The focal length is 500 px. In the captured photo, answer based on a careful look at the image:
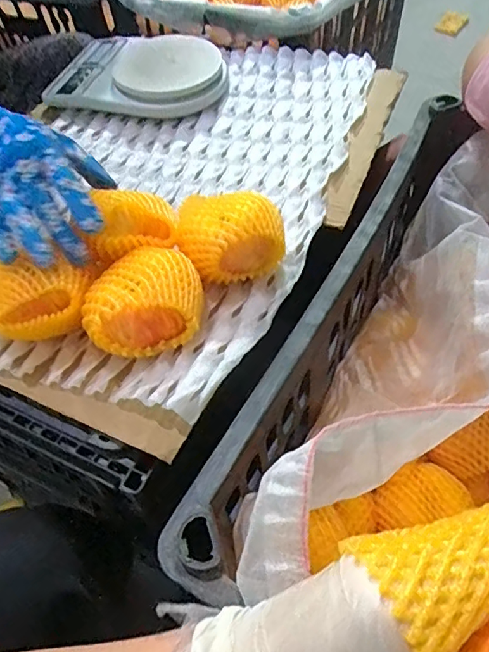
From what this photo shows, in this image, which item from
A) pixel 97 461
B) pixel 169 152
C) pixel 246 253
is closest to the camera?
pixel 97 461

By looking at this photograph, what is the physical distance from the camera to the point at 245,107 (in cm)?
62.6

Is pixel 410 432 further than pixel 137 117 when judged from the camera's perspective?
No

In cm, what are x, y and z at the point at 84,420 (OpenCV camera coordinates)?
(-11.7, 6.9, 36.8)

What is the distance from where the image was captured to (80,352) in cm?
40.4

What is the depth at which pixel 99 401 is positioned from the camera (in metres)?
0.37

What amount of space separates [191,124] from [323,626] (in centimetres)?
56.4

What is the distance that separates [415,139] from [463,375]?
228mm

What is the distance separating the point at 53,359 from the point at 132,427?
0.10 m

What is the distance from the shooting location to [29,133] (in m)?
0.41

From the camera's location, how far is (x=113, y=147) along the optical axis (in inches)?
23.25

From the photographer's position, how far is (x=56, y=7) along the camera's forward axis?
897 millimetres

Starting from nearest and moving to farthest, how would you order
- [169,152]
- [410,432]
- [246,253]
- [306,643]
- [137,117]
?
[306,643]
[410,432]
[246,253]
[169,152]
[137,117]

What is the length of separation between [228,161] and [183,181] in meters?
0.06

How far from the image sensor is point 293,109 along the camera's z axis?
2.012 ft

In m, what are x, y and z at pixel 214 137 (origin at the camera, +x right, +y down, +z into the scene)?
(-0.035, -0.221, 0.589)

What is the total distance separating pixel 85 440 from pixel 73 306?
0.10 m

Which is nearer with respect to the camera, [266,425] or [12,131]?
[266,425]

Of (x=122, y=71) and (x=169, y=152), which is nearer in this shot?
(x=169, y=152)

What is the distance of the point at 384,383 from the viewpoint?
421 mm

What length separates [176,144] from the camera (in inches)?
22.91

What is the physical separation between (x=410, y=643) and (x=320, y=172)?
0.44m

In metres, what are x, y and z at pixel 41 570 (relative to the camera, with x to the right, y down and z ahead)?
(-0.137, 0.165, 0.339)
